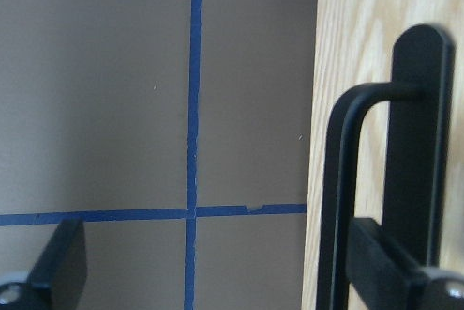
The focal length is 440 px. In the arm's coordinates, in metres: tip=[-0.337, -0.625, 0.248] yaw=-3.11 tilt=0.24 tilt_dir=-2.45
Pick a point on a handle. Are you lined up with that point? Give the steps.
Handle: at (415, 136)
Going straight down, the gripper lands at: (152, 151)
Gap right in the picture ≈ 0.105 m
Gap up in the picture ≈ 0.029 m
Picture right, in the arm's axes = (cos(yaw), sin(yaw)) = (cos(-3.11), sin(-3.11)) = (-1.000, -0.032)
Picture up, in the arm's axes = (-sin(yaw), cos(yaw)) = (0.032, -1.000)
Move = gap right × picture right + gap up × picture up = 0.105 × (-1.000, -0.032) + 0.029 × (0.032, -1.000) = (-0.104, -0.032) m
New position = tip + move = (-0.337, -0.625) + (-0.104, -0.032) = (-0.441, -0.657) m
Length of the move = √((-0.104)² + (-0.032)²) = 0.109 m
Lined up (within 0.02 m)? 0.109 ≥ 0.02, so no
